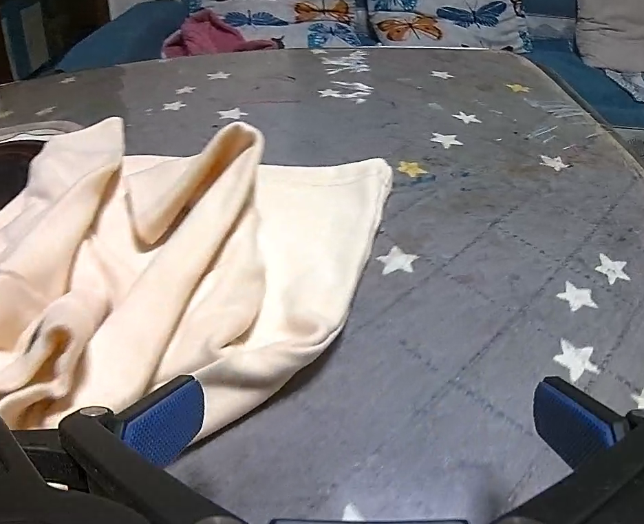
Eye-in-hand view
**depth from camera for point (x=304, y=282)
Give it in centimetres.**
Approximately 26 centimetres.

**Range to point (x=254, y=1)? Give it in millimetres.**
Maybe 1617 millimetres.

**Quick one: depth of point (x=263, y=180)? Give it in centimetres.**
Maybe 34 centimetres.

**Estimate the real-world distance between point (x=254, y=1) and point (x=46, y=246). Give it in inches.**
That's roughly 65 inches.

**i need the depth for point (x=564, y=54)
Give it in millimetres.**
Maybe 1716 millimetres.

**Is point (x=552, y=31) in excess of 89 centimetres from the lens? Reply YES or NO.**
YES.

